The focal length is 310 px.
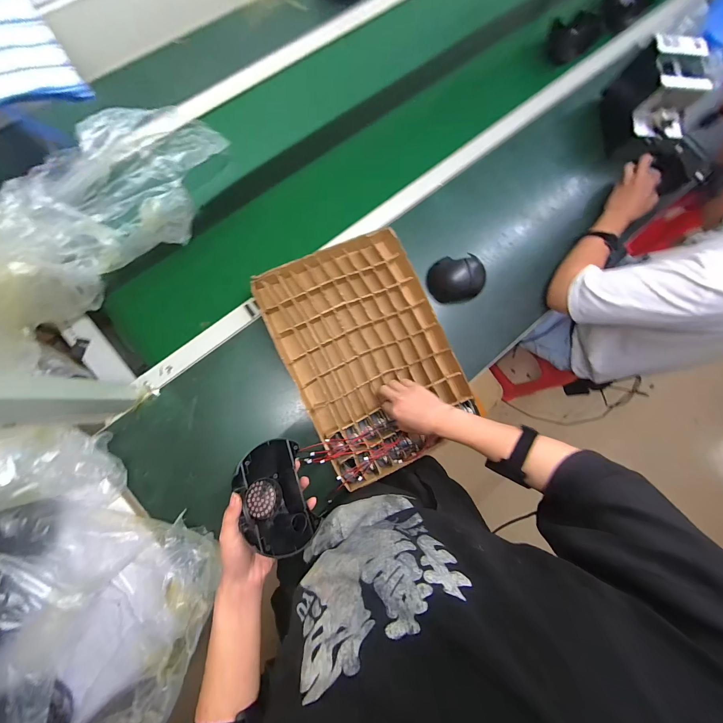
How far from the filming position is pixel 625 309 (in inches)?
22.80

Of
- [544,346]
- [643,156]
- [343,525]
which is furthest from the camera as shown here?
[544,346]

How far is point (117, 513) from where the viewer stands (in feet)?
1.70

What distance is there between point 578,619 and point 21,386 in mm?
804

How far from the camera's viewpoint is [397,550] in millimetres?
299

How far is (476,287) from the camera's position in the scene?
668mm

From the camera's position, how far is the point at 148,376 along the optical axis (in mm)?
617

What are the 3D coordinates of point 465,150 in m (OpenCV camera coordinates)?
(0.255, -0.518, 0.761)

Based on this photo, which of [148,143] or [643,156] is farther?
[643,156]

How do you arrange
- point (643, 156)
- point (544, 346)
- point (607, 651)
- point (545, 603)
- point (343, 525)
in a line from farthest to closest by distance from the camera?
1. point (544, 346)
2. point (643, 156)
3. point (343, 525)
4. point (545, 603)
5. point (607, 651)

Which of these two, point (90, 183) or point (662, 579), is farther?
point (90, 183)

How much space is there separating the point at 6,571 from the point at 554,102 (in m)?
1.50

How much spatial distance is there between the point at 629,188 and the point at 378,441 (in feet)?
2.73

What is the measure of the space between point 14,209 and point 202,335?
0.36 m

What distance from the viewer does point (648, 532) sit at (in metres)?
0.27

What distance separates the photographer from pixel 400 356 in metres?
0.64

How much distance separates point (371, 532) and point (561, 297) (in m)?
0.66

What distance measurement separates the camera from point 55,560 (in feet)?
1.61

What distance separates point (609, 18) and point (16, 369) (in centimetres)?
161.5

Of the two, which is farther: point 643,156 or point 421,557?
point 643,156

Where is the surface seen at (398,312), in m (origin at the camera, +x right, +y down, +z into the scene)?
(0.077, -0.099, 0.636)

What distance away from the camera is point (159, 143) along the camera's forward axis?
0.68 m

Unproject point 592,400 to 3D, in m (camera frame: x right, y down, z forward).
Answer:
(0.830, 0.140, 1.116)
